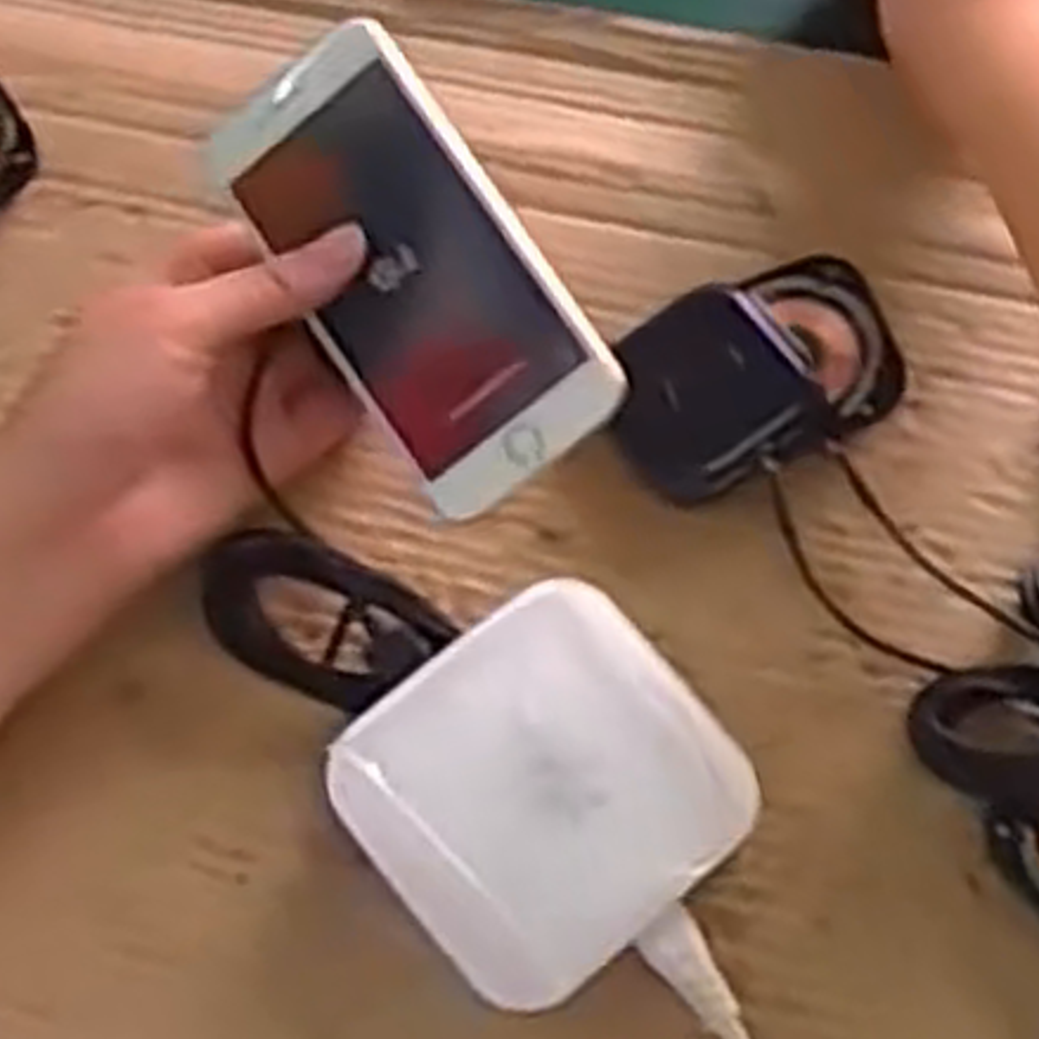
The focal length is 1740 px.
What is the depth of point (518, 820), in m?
0.447
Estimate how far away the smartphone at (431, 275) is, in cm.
48.9
